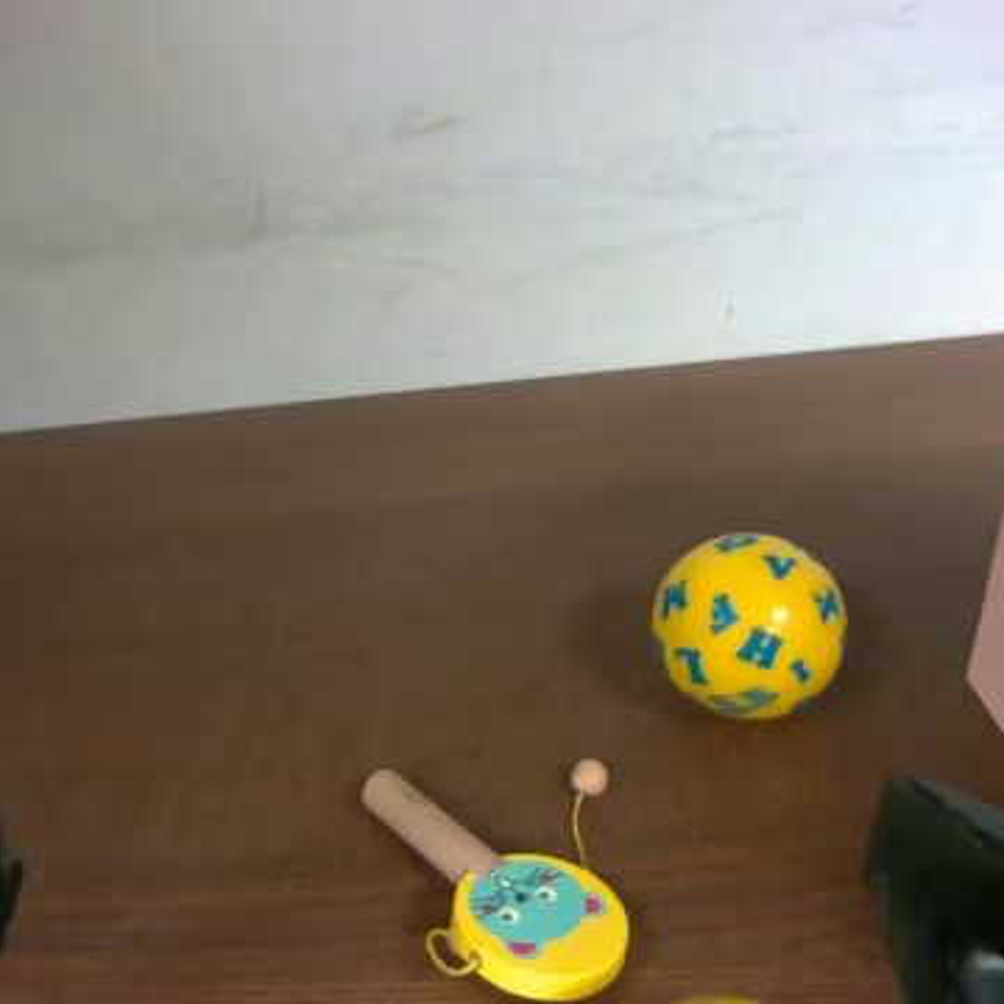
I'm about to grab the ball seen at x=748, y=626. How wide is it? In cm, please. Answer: 6.7 centimeters
